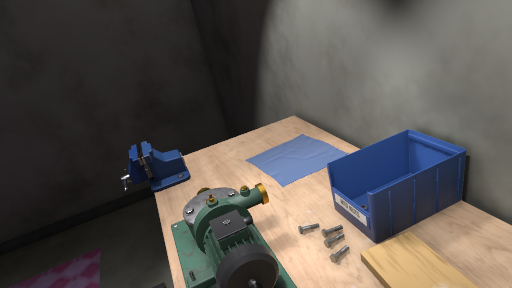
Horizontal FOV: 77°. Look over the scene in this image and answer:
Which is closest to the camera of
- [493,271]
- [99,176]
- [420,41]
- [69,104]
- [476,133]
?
[493,271]

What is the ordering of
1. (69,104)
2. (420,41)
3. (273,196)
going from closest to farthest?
1. (420,41)
2. (273,196)
3. (69,104)

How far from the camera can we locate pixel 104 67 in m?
2.391

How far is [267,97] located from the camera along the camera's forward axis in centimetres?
163.9

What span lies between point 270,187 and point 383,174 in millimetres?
299

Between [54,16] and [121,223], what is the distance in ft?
5.112

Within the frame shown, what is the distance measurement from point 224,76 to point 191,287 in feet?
6.095

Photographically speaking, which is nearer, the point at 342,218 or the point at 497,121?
the point at 497,121

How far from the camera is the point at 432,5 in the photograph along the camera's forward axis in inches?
24.34

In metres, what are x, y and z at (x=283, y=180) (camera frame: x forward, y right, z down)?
(0.926, 0.078, 0.104)

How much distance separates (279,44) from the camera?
129.6cm

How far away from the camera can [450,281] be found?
0.510m

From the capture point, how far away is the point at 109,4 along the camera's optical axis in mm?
2279

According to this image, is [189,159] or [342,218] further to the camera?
[189,159]

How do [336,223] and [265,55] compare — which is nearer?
[336,223]

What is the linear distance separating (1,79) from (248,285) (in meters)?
2.465

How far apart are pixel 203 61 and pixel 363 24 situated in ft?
6.540

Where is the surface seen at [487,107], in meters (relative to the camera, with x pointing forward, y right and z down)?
(0.589, 0.420, -0.066)

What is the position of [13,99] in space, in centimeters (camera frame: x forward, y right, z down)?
(224.7, -167.8, -30.8)

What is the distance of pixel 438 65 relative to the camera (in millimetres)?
652

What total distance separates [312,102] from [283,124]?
6.21 inches

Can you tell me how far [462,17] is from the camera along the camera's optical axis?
0.573 meters

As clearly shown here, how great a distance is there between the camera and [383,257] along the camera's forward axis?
58.1 centimetres
